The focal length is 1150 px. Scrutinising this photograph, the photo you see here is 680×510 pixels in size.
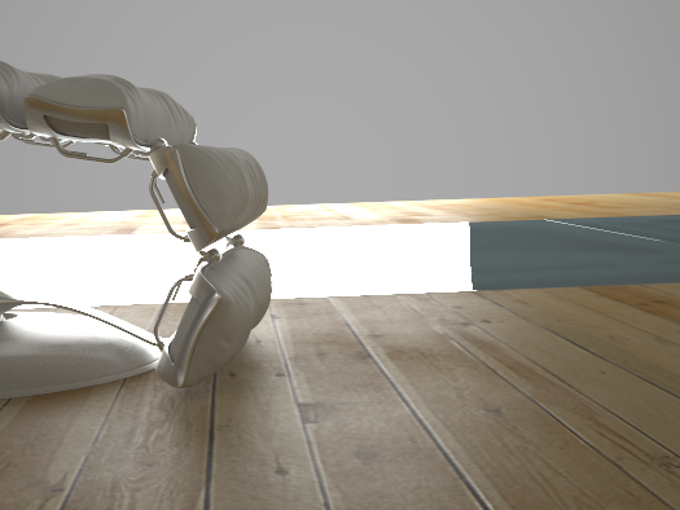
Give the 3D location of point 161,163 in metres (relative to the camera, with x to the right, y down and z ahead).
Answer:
(-0.21, -0.11, 1.36)

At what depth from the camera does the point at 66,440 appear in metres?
1.18

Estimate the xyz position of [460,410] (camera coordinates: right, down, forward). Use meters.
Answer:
(0.13, 0.17, 1.27)

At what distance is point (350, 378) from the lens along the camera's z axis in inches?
57.8

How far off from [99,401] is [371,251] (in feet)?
6.92

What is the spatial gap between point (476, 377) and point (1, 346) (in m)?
0.61

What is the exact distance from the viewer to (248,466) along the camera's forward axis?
3.49 ft

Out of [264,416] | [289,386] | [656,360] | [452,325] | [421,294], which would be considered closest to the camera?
[264,416]

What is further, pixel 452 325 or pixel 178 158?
pixel 452 325

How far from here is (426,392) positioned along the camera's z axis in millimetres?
1368

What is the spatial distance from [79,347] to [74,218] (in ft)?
16.6

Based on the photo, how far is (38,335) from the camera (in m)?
1.54

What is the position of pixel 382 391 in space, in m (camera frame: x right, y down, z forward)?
(0.05, 0.16, 1.38)

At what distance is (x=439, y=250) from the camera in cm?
341

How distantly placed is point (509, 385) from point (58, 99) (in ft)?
2.08

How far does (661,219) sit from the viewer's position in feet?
15.1

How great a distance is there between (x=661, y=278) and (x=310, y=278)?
783 mm

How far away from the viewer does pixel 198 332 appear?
1350 mm

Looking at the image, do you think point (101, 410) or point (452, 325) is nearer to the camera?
point (101, 410)

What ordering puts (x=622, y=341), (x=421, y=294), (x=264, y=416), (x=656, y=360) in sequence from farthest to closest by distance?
1. (x=421, y=294)
2. (x=622, y=341)
3. (x=656, y=360)
4. (x=264, y=416)

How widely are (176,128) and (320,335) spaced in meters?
0.40

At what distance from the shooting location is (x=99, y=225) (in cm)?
548

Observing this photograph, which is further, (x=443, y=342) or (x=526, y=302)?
(x=526, y=302)
